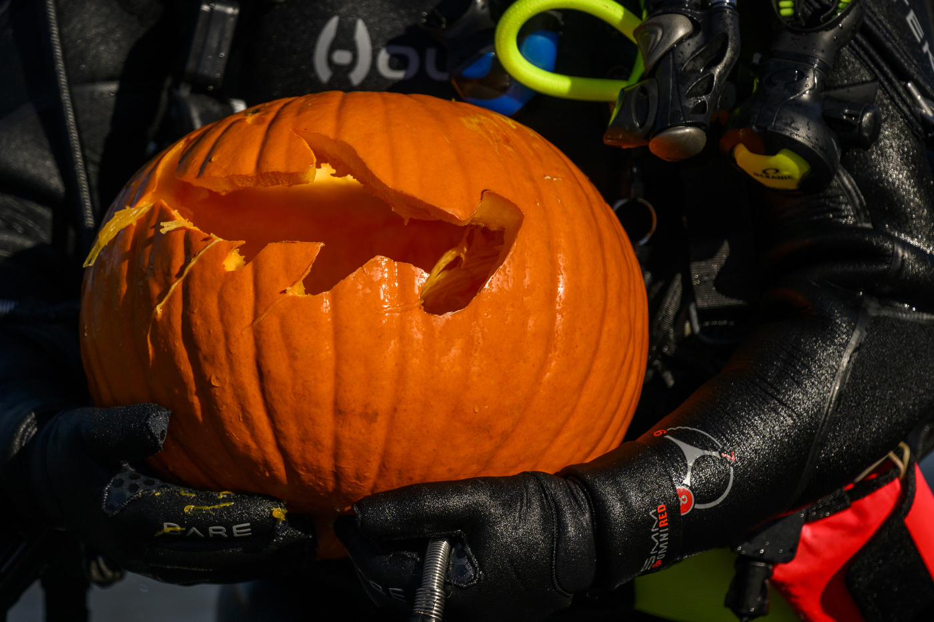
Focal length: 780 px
1. ok so the spot at (724, 514) and the orange pumpkin @ (366, 303), which one is further away from the camera in this shot
It would be the spot at (724, 514).
2. Is the spot at (892, 159) set back farther from the camera than the diver's glove @ (488, 544)? Write 1 for yes and 0 for no.
1
3. Compute the depth of the carved shark mouth in camera coordinates.
It's roughly 41.9 cm from the lens.
